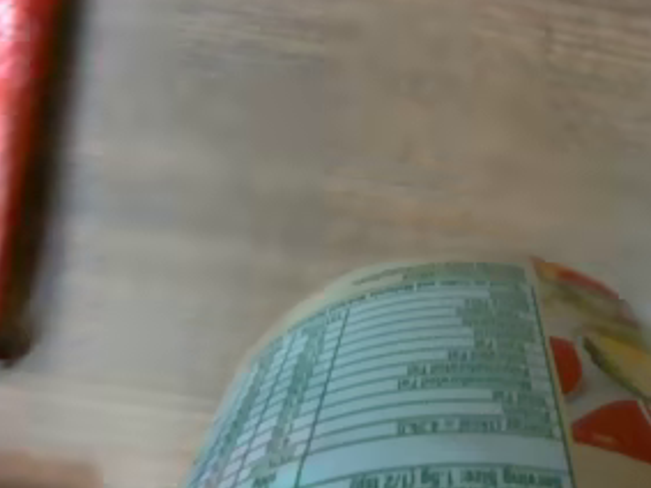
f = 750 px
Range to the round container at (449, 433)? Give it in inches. The depth is 2.5in.
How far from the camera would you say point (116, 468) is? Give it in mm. About 212mm.
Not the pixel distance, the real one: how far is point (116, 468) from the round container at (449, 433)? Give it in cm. 16.9cm or so.
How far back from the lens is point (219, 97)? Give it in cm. I'd estimate 16.9cm.
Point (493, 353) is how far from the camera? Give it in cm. Approximately 7.2cm.
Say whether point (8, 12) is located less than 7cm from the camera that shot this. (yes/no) No.
